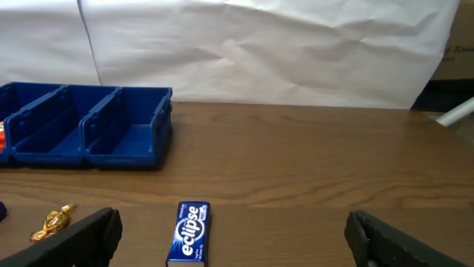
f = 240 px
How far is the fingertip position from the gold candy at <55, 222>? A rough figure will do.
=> About 28 centimeters
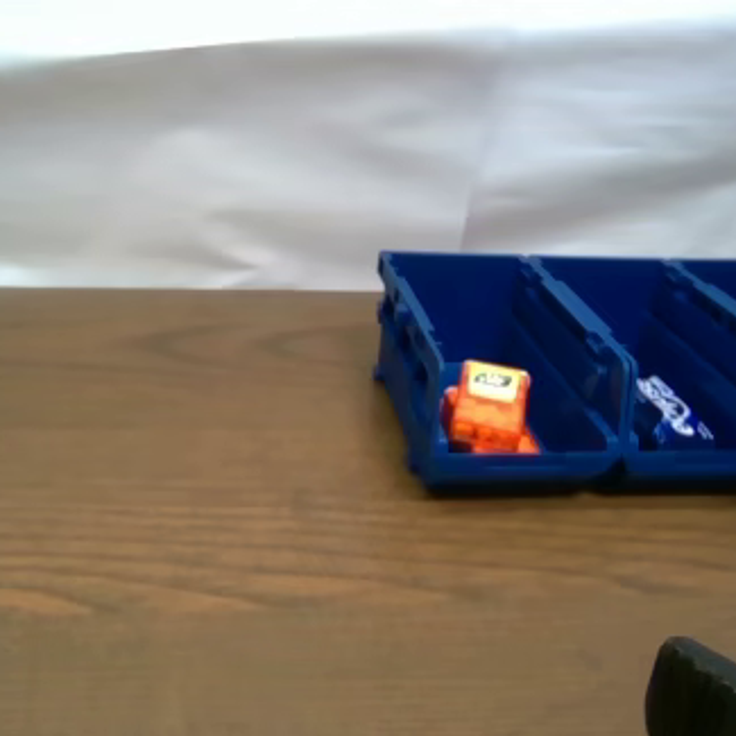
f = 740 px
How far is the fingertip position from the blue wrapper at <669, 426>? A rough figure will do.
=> About 37 centimeters
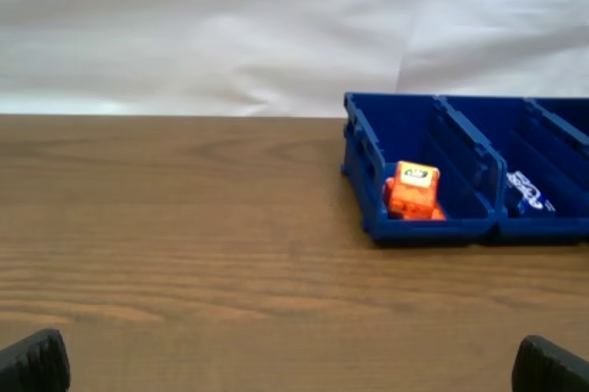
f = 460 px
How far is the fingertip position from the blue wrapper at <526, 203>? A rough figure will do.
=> About 37 centimeters
